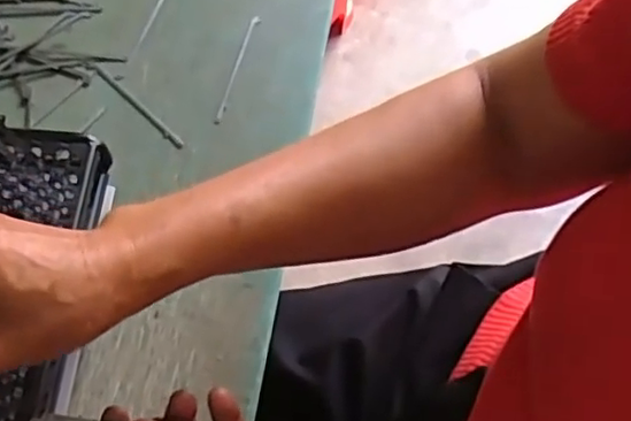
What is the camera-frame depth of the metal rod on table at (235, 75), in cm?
57.5
